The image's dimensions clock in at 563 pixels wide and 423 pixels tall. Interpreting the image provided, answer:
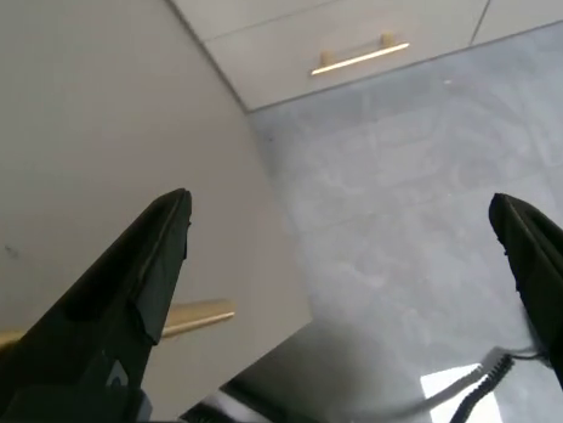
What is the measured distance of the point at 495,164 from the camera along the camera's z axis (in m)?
0.71

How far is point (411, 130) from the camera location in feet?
2.49

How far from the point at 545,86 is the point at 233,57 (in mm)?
605

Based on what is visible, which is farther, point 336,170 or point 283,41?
point 336,170

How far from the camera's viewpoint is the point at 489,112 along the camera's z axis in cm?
73.1

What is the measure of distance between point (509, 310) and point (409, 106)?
424mm

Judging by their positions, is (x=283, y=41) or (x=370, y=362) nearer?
(x=283, y=41)

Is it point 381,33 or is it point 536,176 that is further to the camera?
point 536,176

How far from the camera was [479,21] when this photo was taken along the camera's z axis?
1.767ft

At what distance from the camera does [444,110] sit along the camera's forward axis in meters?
0.75

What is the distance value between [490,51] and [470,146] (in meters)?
0.20

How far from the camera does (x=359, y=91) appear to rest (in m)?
0.79

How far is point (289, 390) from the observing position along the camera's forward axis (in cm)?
73.7

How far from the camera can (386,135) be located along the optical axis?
0.77 m

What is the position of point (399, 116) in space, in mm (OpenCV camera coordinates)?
(235, -189, 768)

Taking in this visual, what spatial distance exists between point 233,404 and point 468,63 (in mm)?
732

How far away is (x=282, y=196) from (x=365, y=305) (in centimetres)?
27.0

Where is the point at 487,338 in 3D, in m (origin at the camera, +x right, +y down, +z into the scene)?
(0.364, 0.225, 0.668)

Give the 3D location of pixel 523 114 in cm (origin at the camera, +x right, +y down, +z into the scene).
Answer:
(46.2, -18.4, 71.6)

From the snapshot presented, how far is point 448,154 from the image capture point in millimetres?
737

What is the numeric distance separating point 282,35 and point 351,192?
36.3 centimetres
